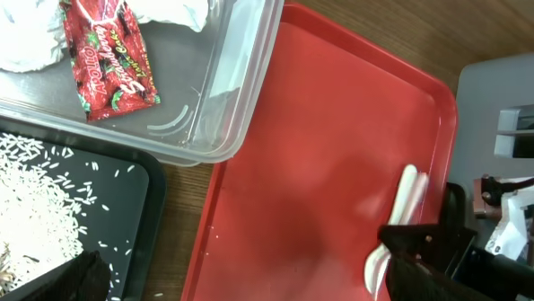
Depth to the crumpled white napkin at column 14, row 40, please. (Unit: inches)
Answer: About 7.5 inches
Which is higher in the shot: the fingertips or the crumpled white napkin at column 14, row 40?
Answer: The crumpled white napkin at column 14, row 40
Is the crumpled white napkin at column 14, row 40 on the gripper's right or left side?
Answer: Left
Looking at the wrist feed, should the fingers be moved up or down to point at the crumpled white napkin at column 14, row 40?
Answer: Up
